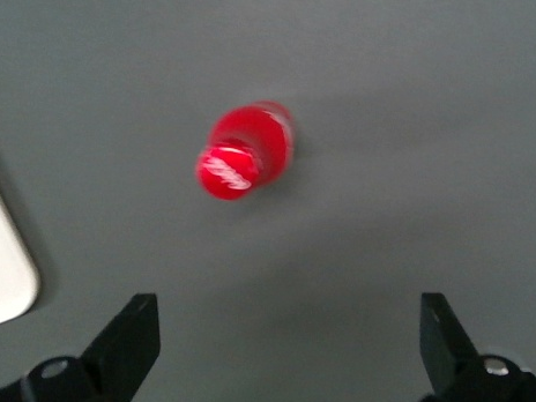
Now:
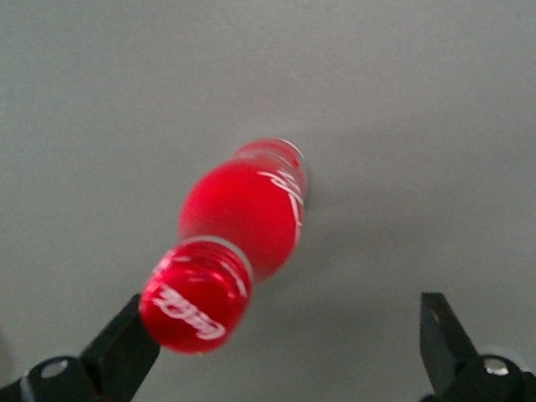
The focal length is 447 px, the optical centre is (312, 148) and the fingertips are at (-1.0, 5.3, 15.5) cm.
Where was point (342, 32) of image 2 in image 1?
[327, 20]
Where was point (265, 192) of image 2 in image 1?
[268, 122]
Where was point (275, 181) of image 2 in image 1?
[275, 118]
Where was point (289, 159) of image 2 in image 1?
[283, 112]
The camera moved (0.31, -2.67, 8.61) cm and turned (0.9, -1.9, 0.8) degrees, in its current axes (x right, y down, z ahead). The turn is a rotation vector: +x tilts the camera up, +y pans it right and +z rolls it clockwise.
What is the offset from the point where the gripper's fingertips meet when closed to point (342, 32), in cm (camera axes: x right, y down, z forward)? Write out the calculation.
Match in image 1: (327, 20)
Lens distortion: small
With the camera's turn undone = (327, 20) rotated by (-0.9, 1.9, -0.8) degrees = (340, 27)
Shift in y = 27 - 32 = -5 px, too small to triangulate
Estimated depth ≈ 28.4 cm
Right of the camera = (x - centre x) · depth / focal length = (342 - 312) · 28.4 / 447 = 1.9 cm
Down from the camera = (y - centre y) · depth / focal length = (32 - 148) · 28.4 / 447 = -7.4 cm
Offset = (right, down, depth) - fingertips = (1.9, -7.4, 28.4) - (-1.0, 5.3, 15.5) = (2.9, -12.7, 12.9) cm
Would closing now pinch that exact spot? no
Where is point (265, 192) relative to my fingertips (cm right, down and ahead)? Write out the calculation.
Match in image 1: (268, 122)
Lens distortion: small
With the camera's turn undone = (268, 122) rotated by (-0.9, 1.9, -0.8) degrees = (283, 130)
Shift in y = 130 - 192 = -62 px
Pixels from centre = 130 - 148 = -18 px
Depth = (focal length · move down - pixels from centre · move ahead) / shift = (447 · (-2.67) - (-18) · 8.61) / (-62) = (-1193.49 - (-154.98)) / (-62) = -1038.51 / (-62) = 16.8 cm
Right of the camera = (x - centre x) · depth / focal length = (265 - 312) · 16.8 / 447 = -1.8 cm
Down from the camera = (y - centre y) · depth / focal length = (192 - 148) · 16.8 / 447 = 1.7 cm
Offset = (right, down, depth) - fingertips = (-1.8, 1.7, 16.8) - (-1.0, 5.3, 15.5) = (-0.8, -3.6, 1.3) cm
Would closing now pinch that exact spot? no
